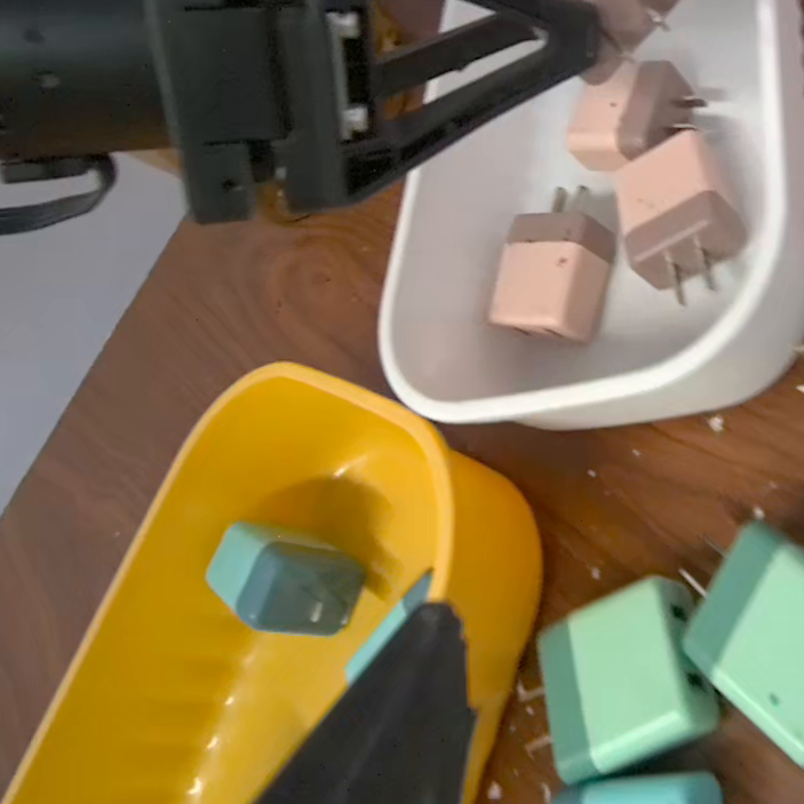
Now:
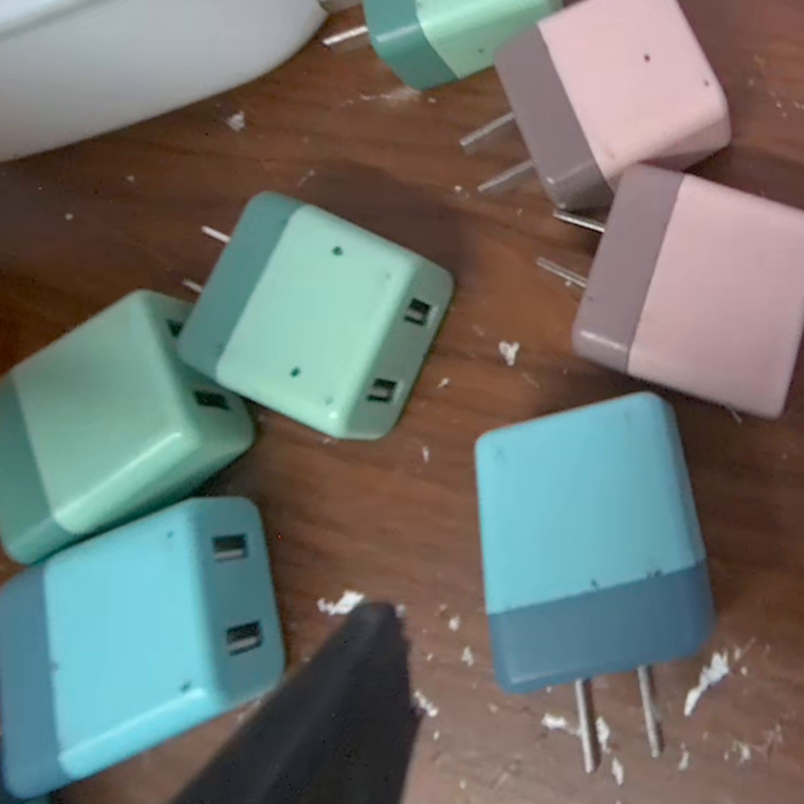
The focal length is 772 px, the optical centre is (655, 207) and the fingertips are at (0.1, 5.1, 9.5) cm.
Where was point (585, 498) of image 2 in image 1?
out of view
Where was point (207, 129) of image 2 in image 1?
[694, 426]
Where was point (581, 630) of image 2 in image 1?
out of view
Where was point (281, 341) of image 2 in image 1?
[765, 665]
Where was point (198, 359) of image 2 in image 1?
[698, 656]
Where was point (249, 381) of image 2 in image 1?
[737, 691]
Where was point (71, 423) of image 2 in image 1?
[607, 681]
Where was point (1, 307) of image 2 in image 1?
[546, 537]
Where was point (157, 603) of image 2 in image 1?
out of view
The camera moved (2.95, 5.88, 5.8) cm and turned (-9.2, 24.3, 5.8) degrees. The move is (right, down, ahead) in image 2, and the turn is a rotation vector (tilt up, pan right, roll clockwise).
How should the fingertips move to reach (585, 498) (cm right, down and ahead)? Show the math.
Match in image 1: out of view, so can't triangulate
Depth: about 15.7 cm
Right of the camera: about -1.4 cm
Down from the camera: about 5.5 cm
Offset = (right, down, depth) - fingertips = (-1.4, 5.5, 15.7) - (0.1, 5.1, 9.5) = (-1.5, 0.4, 6.2) cm
Between the fingers? no
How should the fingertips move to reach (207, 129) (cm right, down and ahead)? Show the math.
Match in image 1: (694, 426)
Lens distortion: small, but non-square pixels can throw off triangulation
Depth: about 23.6 cm
Right of the camera: about -13.8 cm
Down from the camera: about -2.2 cm
Offset = (right, down, depth) - fingertips = (-13.8, -2.2, 23.6) - (0.1, 5.1, 9.5) = (-13.9, -7.3, 14.1) cm
Between the fingers? no
